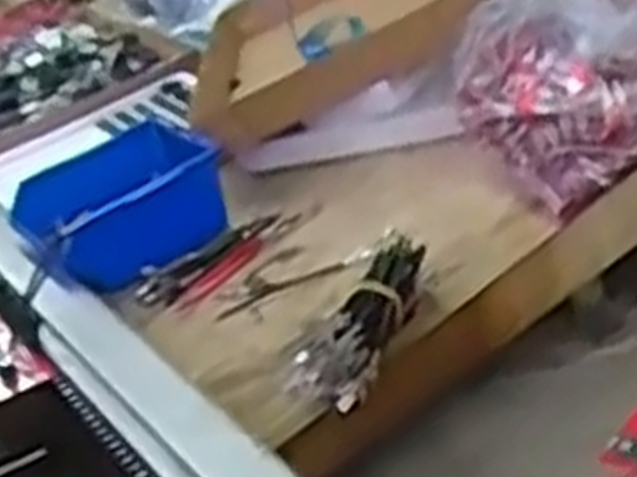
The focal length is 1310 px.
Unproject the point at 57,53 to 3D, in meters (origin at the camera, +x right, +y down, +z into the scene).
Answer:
(-0.256, -0.182, 1.304)

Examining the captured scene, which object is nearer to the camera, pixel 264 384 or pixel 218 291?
pixel 264 384

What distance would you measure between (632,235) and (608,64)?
0.347 ft

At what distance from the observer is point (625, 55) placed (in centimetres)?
78.7

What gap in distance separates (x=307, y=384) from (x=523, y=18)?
27.1 cm

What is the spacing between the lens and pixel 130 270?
88.7cm

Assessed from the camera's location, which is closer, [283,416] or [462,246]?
[283,416]

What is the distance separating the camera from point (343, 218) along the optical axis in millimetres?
883

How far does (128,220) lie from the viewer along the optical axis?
0.870 m

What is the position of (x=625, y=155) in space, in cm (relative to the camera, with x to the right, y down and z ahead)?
(18.7, -5.1, 78.5)

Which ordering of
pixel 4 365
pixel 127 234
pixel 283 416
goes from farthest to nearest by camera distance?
pixel 127 234 > pixel 4 365 > pixel 283 416

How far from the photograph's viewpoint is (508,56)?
31.53 inches

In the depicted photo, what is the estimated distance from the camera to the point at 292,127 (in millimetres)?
948

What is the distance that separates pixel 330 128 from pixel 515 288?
0.856 ft

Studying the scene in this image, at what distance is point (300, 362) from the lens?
2.350 feet

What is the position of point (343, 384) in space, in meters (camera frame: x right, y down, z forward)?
(0.013, 0.078, 0.701)

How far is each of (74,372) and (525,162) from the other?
30.2cm

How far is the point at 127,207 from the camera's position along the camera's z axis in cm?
86.7

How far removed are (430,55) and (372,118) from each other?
0.062 m

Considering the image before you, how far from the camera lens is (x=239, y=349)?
0.786 metres

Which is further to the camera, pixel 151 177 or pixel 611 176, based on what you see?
pixel 151 177

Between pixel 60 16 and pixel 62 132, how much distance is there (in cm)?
31.7

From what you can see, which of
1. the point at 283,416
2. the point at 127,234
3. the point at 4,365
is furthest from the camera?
the point at 127,234
